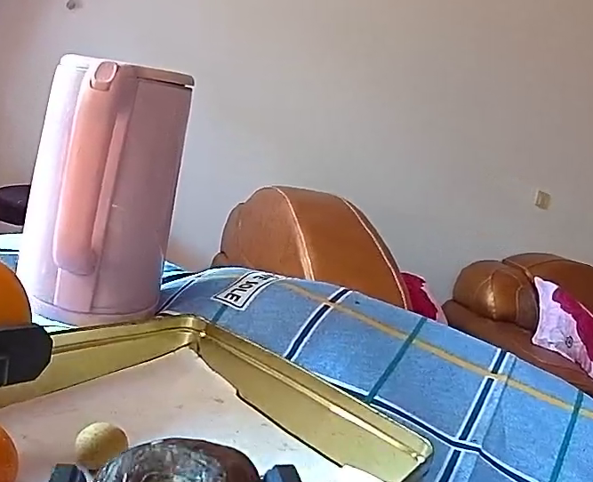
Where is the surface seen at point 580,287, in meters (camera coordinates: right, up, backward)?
(1.525, -0.174, -2.618)

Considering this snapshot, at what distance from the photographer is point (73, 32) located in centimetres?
226.5

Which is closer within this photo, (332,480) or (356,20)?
(332,480)

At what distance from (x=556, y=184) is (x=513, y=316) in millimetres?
885

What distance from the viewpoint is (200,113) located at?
2448 mm

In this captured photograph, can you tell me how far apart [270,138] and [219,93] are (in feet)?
1.022

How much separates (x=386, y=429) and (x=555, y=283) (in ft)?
8.621

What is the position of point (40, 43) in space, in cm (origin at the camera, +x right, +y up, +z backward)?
(-112.7, 97.7, -224.7)

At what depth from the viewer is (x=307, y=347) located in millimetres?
441

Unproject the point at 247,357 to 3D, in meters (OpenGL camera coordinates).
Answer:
(-0.032, -0.077, -0.355)

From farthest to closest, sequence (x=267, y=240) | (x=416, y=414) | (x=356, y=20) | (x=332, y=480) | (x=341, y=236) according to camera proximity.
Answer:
(x=356, y=20) → (x=267, y=240) → (x=341, y=236) → (x=416, y=414) → (x=332, y=480)

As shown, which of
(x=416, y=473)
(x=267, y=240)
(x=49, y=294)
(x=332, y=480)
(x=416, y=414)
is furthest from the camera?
(x=267, y=240)

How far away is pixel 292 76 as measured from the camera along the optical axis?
97.68 inches

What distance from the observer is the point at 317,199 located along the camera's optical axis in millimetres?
1596

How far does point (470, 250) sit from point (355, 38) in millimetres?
1190

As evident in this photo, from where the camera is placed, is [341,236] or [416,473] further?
[341,236]

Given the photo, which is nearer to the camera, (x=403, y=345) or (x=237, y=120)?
(x=403, y=345)

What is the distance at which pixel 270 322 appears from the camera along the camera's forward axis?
18.21 inches

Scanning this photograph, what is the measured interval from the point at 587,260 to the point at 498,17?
4.609 feet

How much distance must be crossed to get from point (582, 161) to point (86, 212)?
3.052m

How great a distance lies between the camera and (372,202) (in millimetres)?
2652

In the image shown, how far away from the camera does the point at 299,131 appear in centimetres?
253.6

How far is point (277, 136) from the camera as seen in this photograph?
252.3cm
